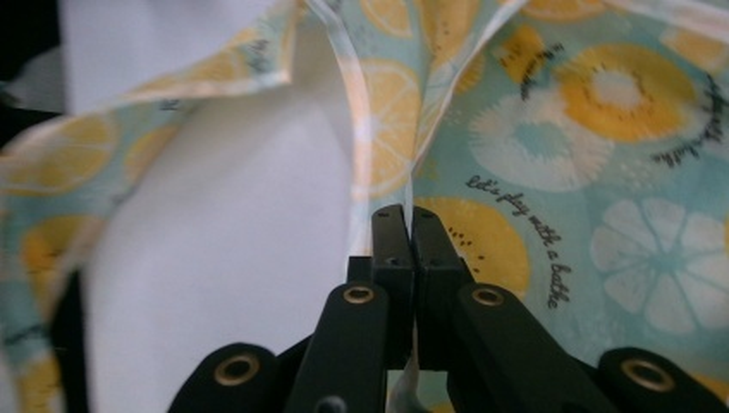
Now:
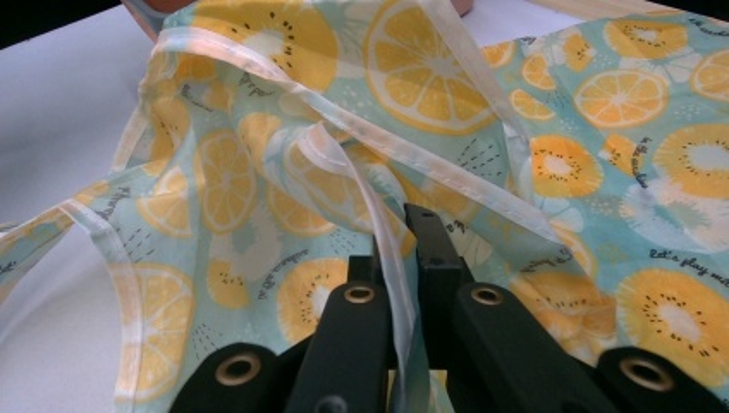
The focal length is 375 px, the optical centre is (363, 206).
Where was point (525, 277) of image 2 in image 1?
out of view
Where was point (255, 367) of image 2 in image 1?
on the gripper
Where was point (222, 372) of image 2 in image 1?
on the gripper
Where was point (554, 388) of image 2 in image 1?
on the gripper
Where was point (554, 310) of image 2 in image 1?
out of view
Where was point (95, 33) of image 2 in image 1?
out of view
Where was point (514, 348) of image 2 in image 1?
on the gripper
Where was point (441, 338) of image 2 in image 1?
on the gripper
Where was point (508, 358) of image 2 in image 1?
on the gripper
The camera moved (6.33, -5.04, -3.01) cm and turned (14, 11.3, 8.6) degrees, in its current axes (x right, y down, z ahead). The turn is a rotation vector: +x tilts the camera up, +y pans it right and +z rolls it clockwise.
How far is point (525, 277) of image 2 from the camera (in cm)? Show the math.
Same point in image 1: out of view, so can't triangulate
Depth ≈ 16.3 cm
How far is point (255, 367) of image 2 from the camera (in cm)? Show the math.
Same point in image 1: it moves with the camera, so can't triangulate
Depth ≈ 5.9 cm
